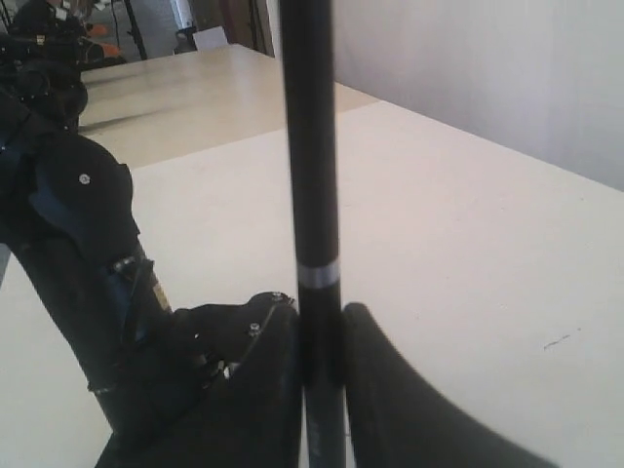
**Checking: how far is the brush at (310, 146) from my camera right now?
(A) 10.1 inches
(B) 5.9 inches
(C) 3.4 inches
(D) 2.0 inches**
C

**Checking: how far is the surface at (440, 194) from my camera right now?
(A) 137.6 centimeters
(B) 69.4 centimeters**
B

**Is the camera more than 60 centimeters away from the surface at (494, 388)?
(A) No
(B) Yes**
A

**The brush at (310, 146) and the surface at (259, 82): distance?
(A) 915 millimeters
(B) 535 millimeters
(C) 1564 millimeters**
C

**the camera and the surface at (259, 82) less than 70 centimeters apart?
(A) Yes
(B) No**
B

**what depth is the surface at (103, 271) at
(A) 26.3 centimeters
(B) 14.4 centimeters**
A

